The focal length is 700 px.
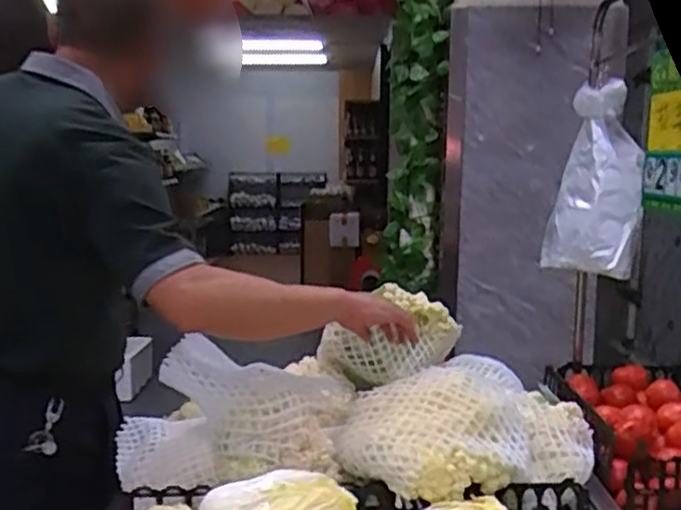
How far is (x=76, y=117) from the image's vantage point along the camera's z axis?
96.0 cm

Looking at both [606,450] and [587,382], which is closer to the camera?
[606,450]

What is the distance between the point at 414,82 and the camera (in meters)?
2.23

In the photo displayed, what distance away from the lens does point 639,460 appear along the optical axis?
1057 mm

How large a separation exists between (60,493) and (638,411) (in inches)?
37.00

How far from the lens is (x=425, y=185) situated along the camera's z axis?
2429 mm

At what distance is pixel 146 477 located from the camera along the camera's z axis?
0.95 meters

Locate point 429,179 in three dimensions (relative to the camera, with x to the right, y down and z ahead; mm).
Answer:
(306, -261, 2427)

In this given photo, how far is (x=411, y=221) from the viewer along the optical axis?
2484mm

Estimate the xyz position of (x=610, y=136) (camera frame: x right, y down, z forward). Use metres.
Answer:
(0.486, -0.213, 1.267)

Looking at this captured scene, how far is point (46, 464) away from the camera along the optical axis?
1.06 meters

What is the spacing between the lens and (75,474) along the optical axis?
106.9 centimetres

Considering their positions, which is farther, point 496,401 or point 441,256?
point 441,256

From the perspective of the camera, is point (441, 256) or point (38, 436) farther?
point (441, 256)

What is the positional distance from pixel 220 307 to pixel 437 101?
151.8cm

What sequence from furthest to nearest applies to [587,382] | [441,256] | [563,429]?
[441,256], [587,382], [563,429]

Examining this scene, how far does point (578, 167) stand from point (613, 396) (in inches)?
16.99

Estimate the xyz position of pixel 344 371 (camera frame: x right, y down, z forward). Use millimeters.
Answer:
(7, 208, 1252)

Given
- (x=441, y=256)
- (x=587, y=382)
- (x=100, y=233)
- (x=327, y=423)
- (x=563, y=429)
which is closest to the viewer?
(x=100, y=233)

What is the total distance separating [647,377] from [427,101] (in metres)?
1.20

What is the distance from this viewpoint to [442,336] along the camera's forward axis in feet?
4.16

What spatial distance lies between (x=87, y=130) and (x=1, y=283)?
245mm

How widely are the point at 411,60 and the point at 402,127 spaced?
212 mm
